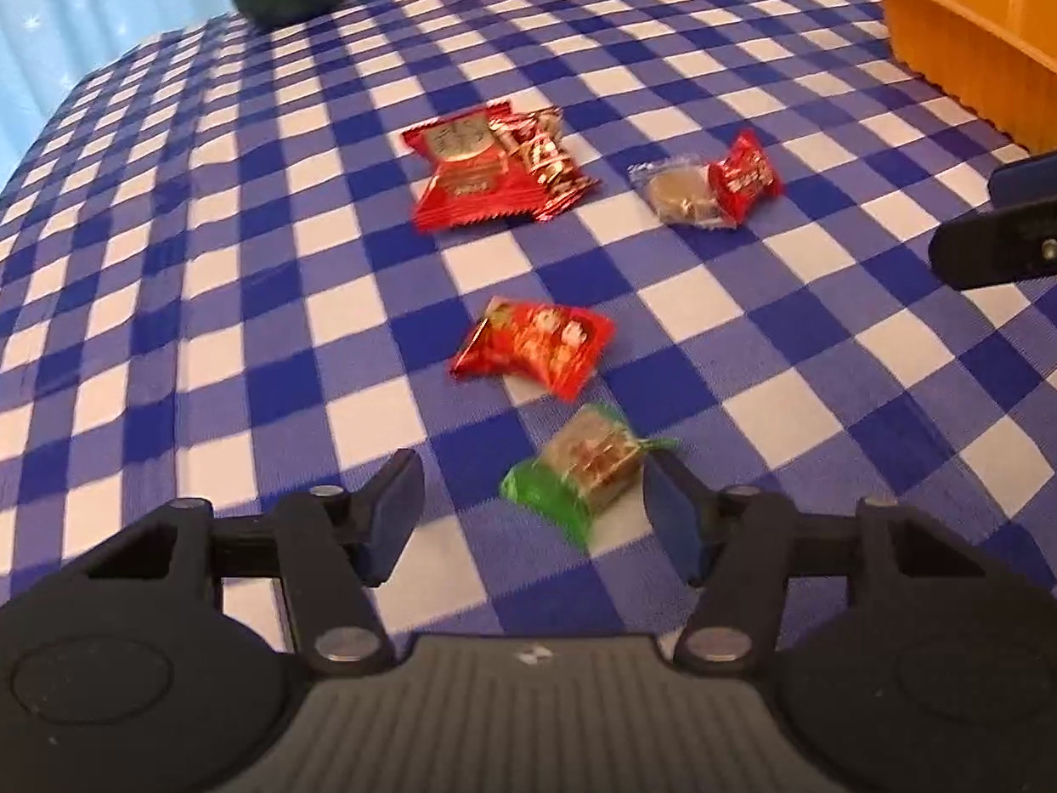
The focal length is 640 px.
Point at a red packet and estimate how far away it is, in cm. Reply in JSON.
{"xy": [534, 349], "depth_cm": 18.3}
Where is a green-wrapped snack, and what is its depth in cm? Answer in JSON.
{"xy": [585, 472], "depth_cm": 15.6}
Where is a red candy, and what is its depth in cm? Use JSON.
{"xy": [752, 176], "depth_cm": 23.2}
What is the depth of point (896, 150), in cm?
26.9
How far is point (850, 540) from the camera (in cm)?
8.2
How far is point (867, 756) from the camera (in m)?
0.040
